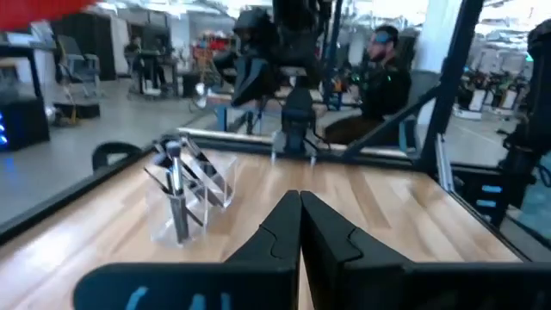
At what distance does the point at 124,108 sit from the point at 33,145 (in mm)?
1626

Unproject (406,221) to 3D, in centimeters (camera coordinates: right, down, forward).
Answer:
(23.5, 11.6, 50.4)

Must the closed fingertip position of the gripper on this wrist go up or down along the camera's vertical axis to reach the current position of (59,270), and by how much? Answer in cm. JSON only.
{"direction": "down", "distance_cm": 11.4}

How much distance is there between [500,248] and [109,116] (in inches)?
177.38

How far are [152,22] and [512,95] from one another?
5568 millimetres

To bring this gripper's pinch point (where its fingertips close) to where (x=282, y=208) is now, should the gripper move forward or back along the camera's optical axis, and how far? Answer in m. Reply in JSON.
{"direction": "back", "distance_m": 0.022}

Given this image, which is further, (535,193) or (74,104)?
(74,104)

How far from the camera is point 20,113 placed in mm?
2681

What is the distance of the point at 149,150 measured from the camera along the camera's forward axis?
2.287 feet

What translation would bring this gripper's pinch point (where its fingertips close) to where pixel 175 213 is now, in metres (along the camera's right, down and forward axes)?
(-0.154, 0.059, 0.282)

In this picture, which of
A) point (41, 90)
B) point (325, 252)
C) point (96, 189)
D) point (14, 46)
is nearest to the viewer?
point (325, 252)

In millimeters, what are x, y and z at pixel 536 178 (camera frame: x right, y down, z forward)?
(691, 56, 736)

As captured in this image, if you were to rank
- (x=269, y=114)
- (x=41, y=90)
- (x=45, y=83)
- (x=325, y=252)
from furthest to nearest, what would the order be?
(x=45, y=83) > (x=41, y=90) > (x=269, y=114) > (x=325, y=252)

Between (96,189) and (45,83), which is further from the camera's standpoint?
(45,83)

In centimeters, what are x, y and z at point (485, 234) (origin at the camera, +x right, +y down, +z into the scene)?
(36.6, 13.5, 48.6)

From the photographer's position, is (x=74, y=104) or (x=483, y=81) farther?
(x=483, y=81)

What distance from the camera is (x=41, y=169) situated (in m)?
2.369

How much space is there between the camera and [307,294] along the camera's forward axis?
0.327 meters

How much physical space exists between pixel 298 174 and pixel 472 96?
4.632 meters

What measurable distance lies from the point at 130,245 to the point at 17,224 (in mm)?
154

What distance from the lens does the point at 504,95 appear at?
4.036 metres

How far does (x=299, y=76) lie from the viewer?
42.2 centimetres

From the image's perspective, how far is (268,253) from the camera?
6.1 centimetres

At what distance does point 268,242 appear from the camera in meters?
0.066

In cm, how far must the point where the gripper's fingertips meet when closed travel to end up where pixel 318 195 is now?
47.6

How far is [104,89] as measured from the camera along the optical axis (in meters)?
4.656

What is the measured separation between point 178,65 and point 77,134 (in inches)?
79.70
